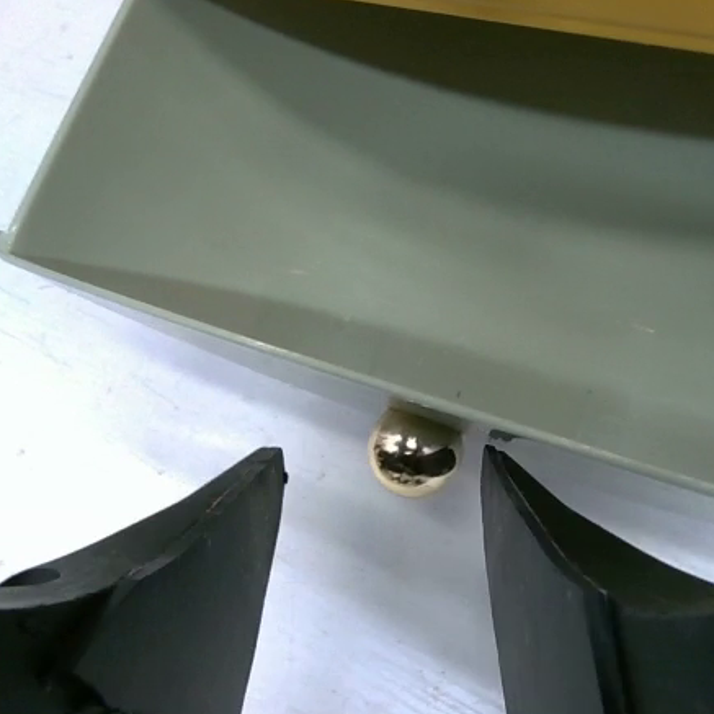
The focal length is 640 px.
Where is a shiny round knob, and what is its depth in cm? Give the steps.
Location: (412, 451)
Opposite edges: (371, 435), (452, 470)
Size in the image = sqrt((452 - 371)^2 + (470 - 435)^2) = 88 px
True size ≈ 2.1 cm
Distance from the camera = focal length * true size / size in the image = 640 * 2.1 / 88 = 15.3 cm
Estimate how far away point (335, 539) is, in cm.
21.5
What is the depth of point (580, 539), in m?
0.09
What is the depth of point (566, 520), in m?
0.10
